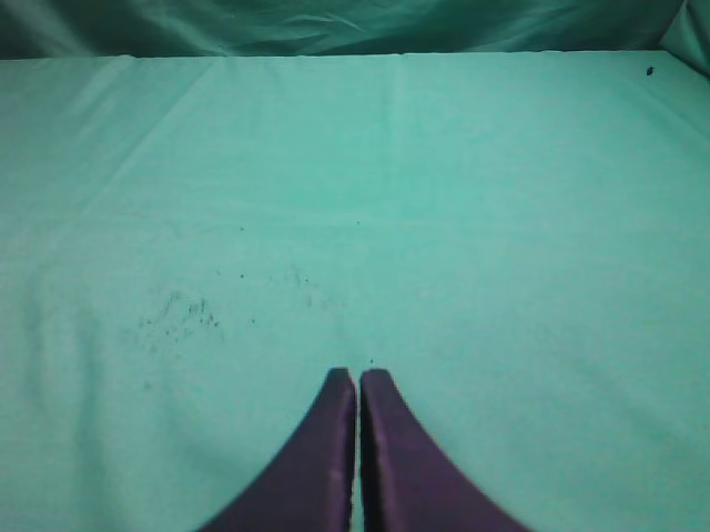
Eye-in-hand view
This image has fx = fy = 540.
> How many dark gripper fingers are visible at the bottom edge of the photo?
Two fingers.
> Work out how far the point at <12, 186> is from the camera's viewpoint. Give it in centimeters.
47.1 centimeters
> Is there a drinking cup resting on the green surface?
No, there is no drinking cup on the green surface.
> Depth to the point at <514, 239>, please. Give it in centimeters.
36.6 centimeters
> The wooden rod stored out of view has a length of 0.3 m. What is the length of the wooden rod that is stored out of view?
0.3 m.
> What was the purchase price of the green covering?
The photo cannot show its price.
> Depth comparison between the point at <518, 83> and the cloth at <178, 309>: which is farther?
The point at <518, 83>
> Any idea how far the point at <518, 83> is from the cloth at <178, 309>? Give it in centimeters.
40.8 centimeters
